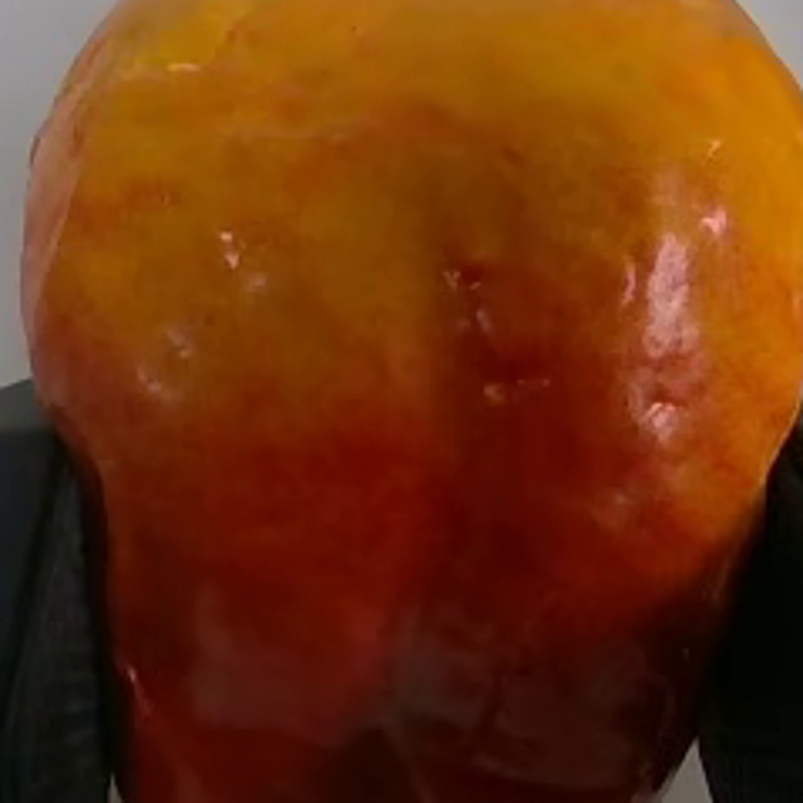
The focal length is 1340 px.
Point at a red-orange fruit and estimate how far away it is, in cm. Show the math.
Pixel: (421, 435)
Edge pixels: (80, 455), (765, 490)
Span in pixels = sqrt((765 - 80)**2 + (490 - 455)**2) = 686 px
Physical span ~ 3.8 cm
Distance = focal length * physical span / span in pixels = 1340 * 3.8 / 686 = 7.4 cm
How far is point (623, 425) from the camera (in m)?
0.069
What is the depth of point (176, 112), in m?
0.075
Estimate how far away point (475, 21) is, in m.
0.076
